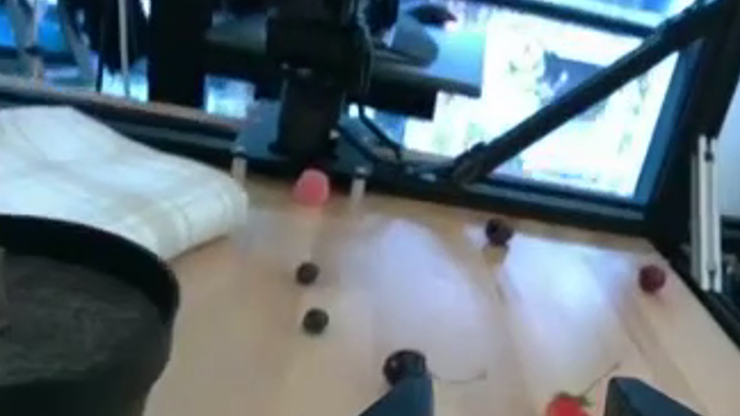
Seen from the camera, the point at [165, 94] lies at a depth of 1.050 m.
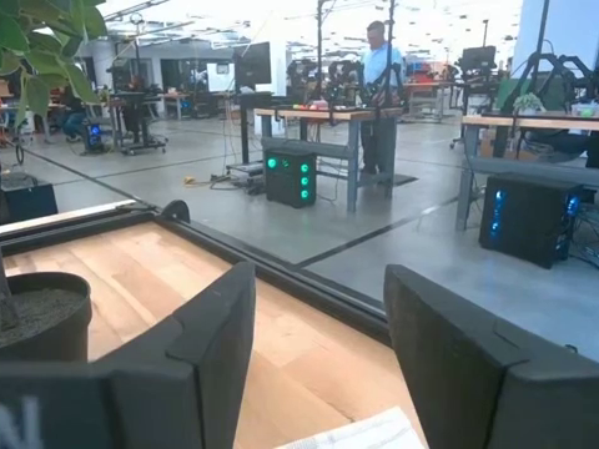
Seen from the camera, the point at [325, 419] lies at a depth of 0.335 m.
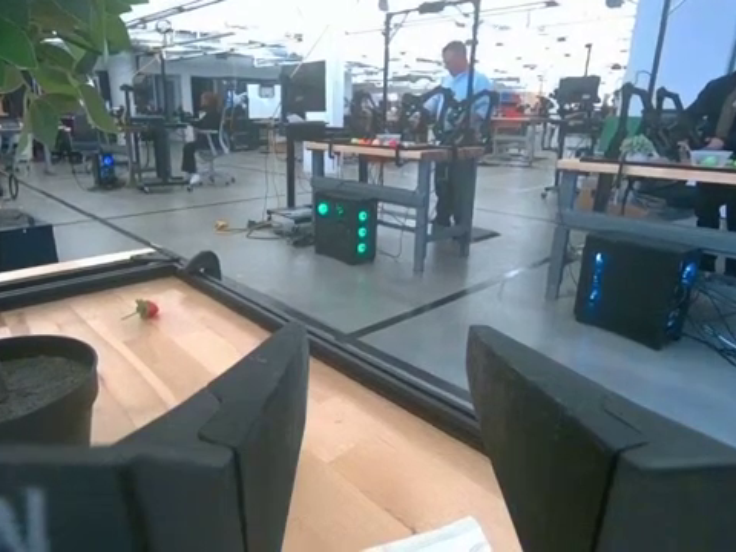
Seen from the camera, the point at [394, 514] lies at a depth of 0.347 m.
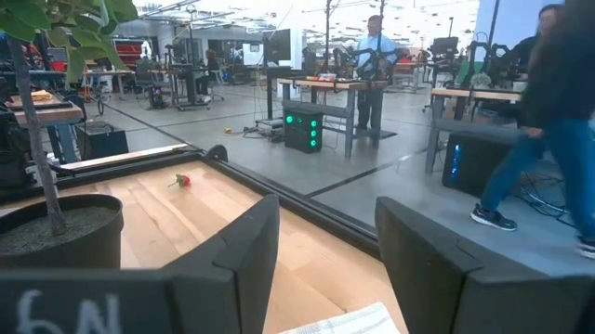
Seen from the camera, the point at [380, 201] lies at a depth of 0.100 m.
